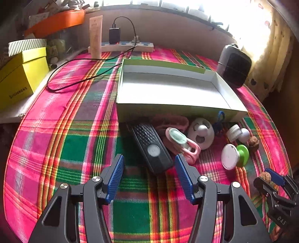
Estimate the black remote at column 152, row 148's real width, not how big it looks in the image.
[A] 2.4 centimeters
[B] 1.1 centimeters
A

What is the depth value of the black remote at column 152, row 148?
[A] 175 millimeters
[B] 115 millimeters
B

